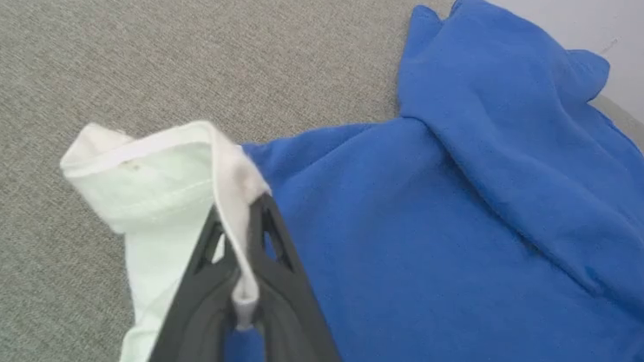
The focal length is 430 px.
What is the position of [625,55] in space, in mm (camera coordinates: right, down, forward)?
(346, -144, 524)

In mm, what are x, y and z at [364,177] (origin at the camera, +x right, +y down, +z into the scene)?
(18, -2, 196)

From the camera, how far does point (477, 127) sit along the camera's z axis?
0.740 ft

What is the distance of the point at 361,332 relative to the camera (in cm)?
17.9

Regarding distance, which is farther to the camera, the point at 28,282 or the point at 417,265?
the point at 417,265

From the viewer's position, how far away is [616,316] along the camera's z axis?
22.9 centimetres

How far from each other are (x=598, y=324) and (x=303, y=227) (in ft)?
0.50

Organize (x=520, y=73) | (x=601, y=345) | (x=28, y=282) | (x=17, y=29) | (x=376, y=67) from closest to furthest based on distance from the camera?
(x=28, y=282) → (x=17, y=29) → (x=601, y=345) → (x=520, y=73) → (x=376, y=67)

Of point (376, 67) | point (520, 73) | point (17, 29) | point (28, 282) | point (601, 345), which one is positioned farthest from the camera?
point (376, 67)

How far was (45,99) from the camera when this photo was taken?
18.2 centimetres

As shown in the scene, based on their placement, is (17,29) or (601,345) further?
(601,345)

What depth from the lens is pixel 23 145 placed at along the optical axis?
0.560 ft

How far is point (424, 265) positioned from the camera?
20.6cm

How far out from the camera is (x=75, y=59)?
19.7 cm

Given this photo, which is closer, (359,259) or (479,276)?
(359,259)

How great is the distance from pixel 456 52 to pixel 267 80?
11.0cm

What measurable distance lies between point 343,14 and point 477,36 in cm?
8.9

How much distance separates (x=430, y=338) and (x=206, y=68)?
0.550ft

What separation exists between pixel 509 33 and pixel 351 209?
0.17 m

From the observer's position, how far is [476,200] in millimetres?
235

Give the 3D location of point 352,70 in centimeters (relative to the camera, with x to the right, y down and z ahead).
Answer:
(1.9, -6.8, 26.7)

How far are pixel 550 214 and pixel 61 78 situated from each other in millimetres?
247

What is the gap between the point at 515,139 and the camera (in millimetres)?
245
